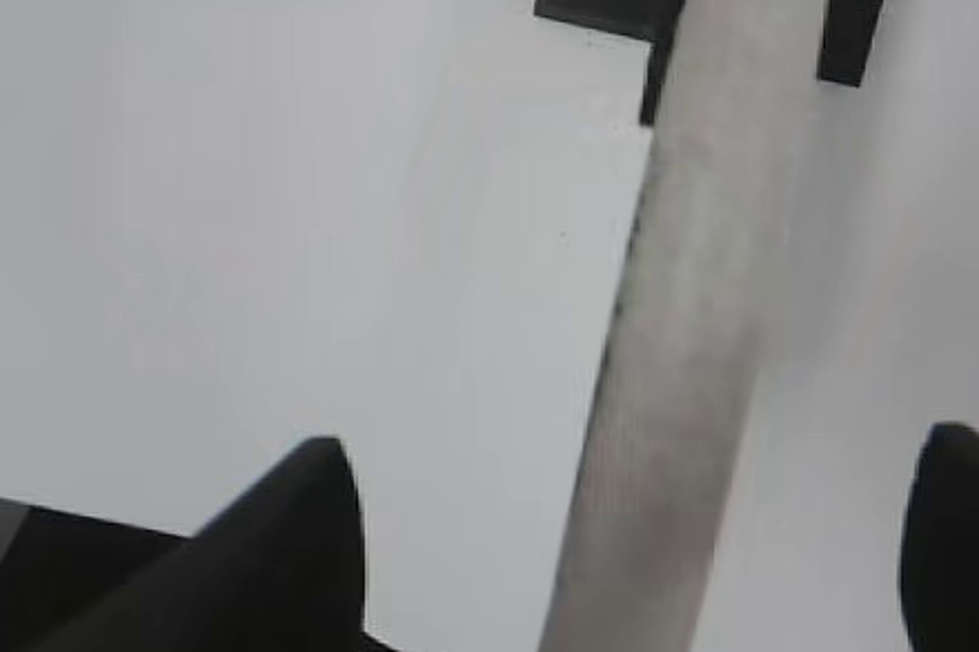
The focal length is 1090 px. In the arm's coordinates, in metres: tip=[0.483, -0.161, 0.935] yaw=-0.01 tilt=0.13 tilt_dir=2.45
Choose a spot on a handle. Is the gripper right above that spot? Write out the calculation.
Handle: pixel (699, 245)
Where the gripper would land: (643, 476)
Gap right in the picture ≈ 0.006 m
Gap up in the picture ≈ 0.028 m
Picture right, in the arm's axes = (cos(yaw), sin(yaw)) = (cos(-0.01), sin(-0.01)) = (1.000, -0.010)
Picture up, in the arm's axes = (-sin(yaw), cos(yaw)) = (0.010, 1.000)
Move = gap right × picture right + gap up × picture up = 0.006 × (1.000, -0.010) + 0.028 × (0.010, 1.000) = (0.006, 0.028) m
Target = tip + move = (0.483, -0.161) + (0.006, 0.028) = (0.489, -0.133) m
Length of the move = √(0.006² + 0.028²) = 0.029 m
Lined up (within 0.02 m)? 0.029 ≥ 0.02, so no
